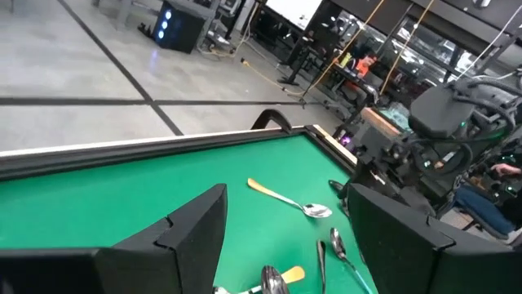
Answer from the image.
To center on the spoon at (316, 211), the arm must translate right.
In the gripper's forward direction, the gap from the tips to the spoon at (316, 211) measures 33.0 centimeters.
